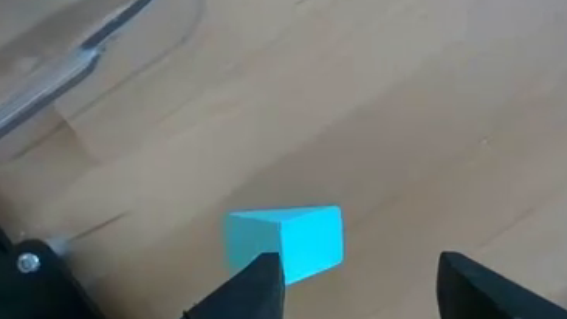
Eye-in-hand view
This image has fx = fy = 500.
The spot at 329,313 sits 252 mm from the camera.
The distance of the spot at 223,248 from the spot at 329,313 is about 63 mm.
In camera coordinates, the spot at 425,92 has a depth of 242 mm.
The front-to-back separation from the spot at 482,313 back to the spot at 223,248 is 174 mm.
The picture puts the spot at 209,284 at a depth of 249 mm.
